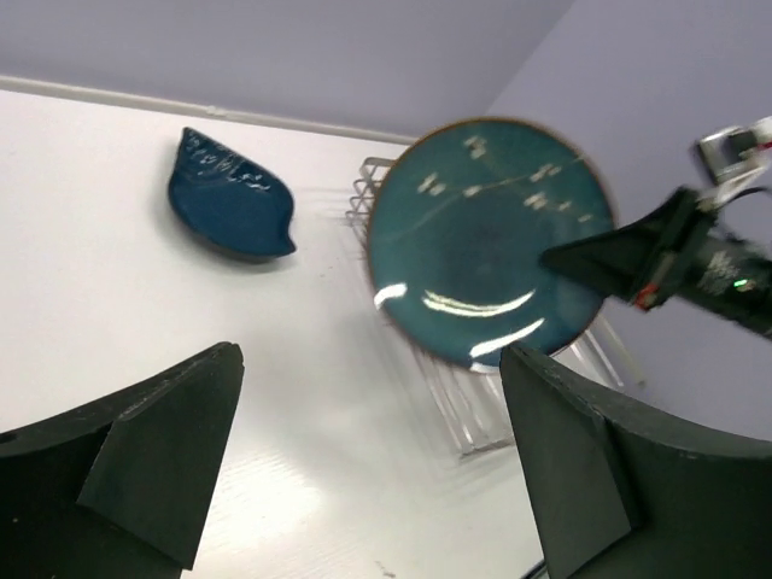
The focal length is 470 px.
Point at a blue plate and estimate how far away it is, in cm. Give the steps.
Position in the image: (489, 192)
Endpoints: (468, 366), (508, 120)
Apparent span = sqrt((508 - 468)^2 + (366 - 120)^2) = 249 px
Actual span ≈ 20.5 cm
Depth = focal length * actual span / apparent span = 470 * 20.5 / 249 = 38.7 cm
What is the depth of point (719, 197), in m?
0.35
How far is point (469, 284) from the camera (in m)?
0.40
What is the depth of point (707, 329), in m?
0.73
